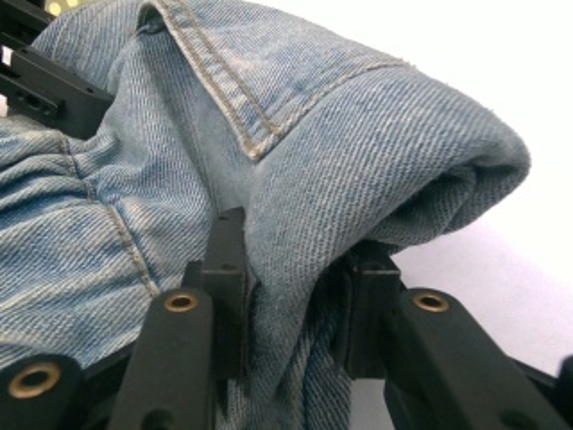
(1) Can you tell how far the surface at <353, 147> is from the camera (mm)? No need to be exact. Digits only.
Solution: 71
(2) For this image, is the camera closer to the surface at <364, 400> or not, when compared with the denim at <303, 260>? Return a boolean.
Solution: False
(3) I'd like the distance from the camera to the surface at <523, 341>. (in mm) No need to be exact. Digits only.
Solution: 124
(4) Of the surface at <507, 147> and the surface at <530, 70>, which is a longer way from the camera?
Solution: surface at <530, 70>
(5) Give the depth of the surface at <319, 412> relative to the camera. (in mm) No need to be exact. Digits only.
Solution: 86
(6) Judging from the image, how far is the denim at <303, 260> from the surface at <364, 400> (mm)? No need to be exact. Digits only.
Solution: 46
